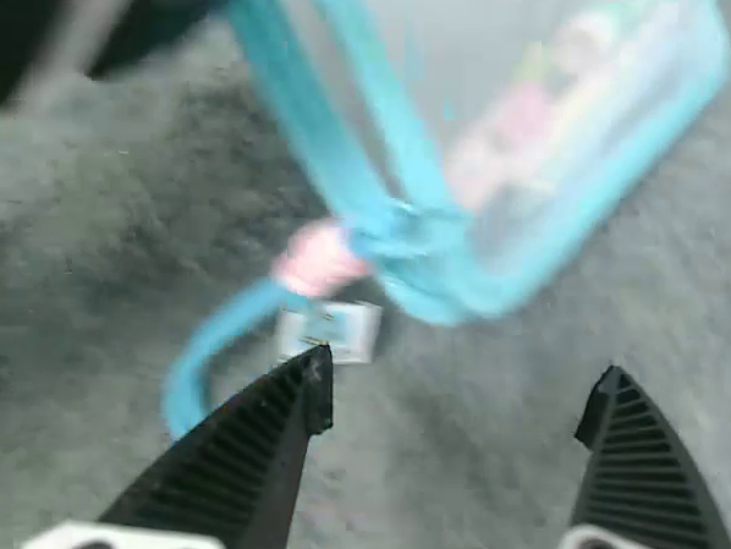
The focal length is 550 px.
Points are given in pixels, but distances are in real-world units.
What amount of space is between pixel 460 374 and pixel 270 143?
115 mm

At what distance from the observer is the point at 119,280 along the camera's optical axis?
19.6cm

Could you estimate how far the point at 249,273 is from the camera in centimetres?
20.4

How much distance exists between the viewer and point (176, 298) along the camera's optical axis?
0.653ft

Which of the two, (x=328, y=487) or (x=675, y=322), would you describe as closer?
(x=328, y=487)

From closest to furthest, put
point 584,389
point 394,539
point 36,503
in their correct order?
point 36,503 → point 394,539 → point 584,389

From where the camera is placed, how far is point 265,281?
8.04 inches

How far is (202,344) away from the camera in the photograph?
0.651ft

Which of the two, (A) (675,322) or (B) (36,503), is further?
(A) (675,322)

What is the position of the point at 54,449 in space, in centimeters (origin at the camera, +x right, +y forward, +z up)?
(-10.4, 18.8, -5.9)

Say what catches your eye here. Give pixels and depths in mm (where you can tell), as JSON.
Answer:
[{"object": "pink bead", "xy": [318, 258]}, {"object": "small white tag", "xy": [330, 331], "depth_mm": 207}]

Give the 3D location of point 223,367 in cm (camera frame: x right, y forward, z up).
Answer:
(-5.1, 19.9, -3.3)

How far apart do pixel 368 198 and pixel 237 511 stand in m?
0.090

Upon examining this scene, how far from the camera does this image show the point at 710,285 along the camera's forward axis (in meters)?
0.241

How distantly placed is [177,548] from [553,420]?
0.182 metres

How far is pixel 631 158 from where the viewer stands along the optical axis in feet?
0.733

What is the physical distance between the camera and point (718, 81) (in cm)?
24.7

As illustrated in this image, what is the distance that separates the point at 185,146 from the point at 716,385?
9.50 inches
